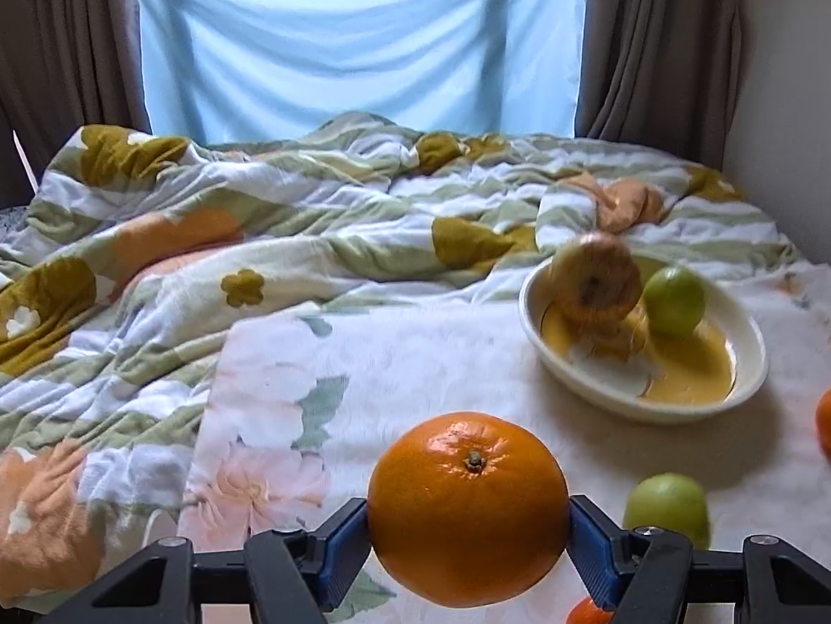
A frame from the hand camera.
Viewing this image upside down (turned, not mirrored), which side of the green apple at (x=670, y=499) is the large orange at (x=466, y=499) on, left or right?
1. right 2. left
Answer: 1
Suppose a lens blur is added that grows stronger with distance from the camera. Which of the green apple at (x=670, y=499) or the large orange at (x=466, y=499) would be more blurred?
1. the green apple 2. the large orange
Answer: 1
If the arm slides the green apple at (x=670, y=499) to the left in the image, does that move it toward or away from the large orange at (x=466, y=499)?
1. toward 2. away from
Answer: 1
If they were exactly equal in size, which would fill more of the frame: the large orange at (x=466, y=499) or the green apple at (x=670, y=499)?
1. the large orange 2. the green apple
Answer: 1
